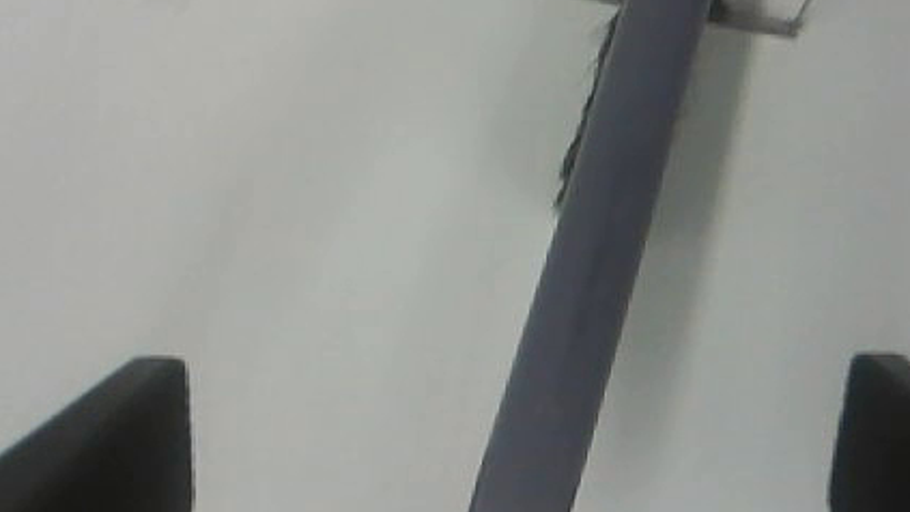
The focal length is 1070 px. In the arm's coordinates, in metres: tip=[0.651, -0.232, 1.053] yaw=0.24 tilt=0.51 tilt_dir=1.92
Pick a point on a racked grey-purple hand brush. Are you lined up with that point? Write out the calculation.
Racked grey-purple hand brush: pixel (624, 168)
Spot straight below the gripper: (536, 356)
Gap right in the picture ≈ 0.027 m
Gap up in the picture ≈ 0.056 m
Picture right, in the arm's axes = (cos(yaw), sin(yaw)) = (cos(0.24), sin(0.24)) = (0.971, 0.238)
Picture up, in the arm's axes = (-sin(yaw), cos(yaw)) = (-0.238, 0.971)
Move = gap right · picture right + gap up · picture up = 0.027 · (0.971, 0.238) + 0.056 · (-0.238, 0.971) = (0.013, 0.061) m
New position = tip + move = (0.651, -0.232) + (0.013, 0.061) = (0.664, -0.171) m
Length of the move = √(0.013² + 0.061²) = 0.062 m
Lined up (within 0.02 m)? 0.062 ≥ 0.02, so no
